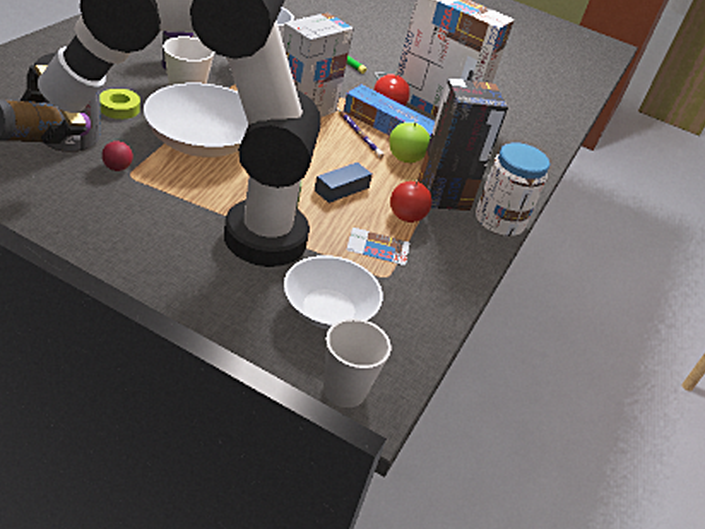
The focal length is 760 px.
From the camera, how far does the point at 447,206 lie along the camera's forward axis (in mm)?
1192

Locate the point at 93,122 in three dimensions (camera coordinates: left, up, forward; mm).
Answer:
(378, 207, 1110)

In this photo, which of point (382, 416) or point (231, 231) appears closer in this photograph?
point (382, 416)

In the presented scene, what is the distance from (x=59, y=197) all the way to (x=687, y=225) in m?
2.068

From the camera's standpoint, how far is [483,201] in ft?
3.811

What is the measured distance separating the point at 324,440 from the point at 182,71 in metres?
0.840

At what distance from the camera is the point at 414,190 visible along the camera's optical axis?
1116 millimetres

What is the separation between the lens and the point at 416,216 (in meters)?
1.122

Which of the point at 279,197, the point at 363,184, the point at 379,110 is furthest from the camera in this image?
the point at 379,110

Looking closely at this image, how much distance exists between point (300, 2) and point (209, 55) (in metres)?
0.472

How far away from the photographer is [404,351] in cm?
95.0

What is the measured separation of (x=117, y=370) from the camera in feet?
2.213

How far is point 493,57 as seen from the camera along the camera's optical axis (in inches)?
51.58

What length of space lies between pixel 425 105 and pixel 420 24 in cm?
14.7

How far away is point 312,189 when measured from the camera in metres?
1.168

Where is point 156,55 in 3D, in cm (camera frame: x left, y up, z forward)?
(35.6, 38.0, 138.3)
